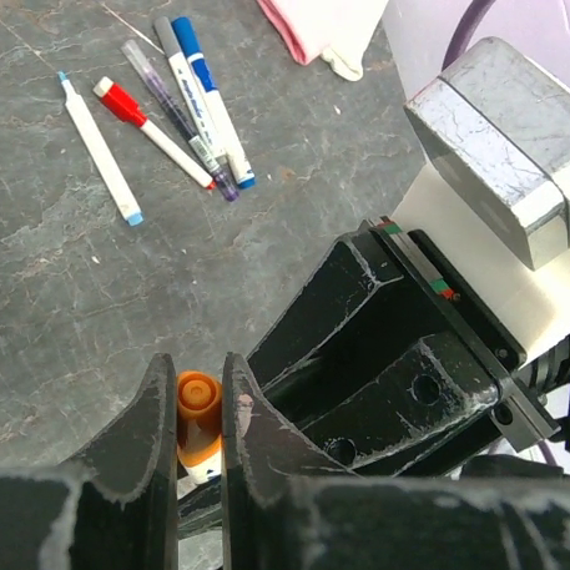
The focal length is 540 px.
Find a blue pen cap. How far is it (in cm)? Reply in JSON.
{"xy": [188, 49], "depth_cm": 42.2}
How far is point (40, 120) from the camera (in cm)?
34.7
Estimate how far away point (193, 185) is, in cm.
41.6
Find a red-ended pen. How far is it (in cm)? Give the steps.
Pixel: (115, 99)
Opposite edges: (99, 83), (207, 188)
Size in the image = √((207 - 99)² + (188 - 83)²) = 151 px
True size ≈ 10.8 cm
Depth = focal length · true size / size in the image = 540 · 10.8 / 151 = 38.6 cm
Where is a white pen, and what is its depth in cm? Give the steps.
Pixel: (101, 155)
Opposite edges: (58, 73), (137, 224)
Size in the image = √((137 - 58)² + (224 - 73)²) = 170 px
True size ≈ 11.2 cm
Depth = focal length · true size / size in the image = 540 · 11.2 / 170 = 35.6 cm
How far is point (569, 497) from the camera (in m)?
0.03
